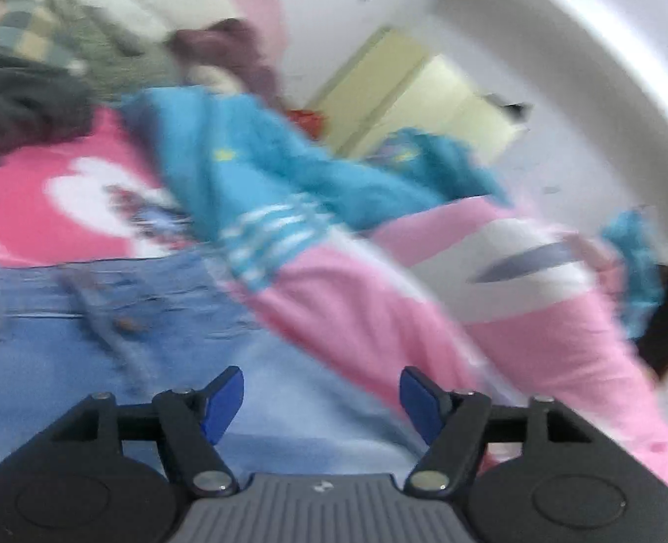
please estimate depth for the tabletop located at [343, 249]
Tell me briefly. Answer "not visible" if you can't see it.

not visible

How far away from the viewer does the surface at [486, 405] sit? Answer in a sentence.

From the look of it, the surface at [486, 405] is 9.0 centimeters from the camera.

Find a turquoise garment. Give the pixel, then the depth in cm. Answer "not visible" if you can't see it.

[269, 158], 60.4 centimeters

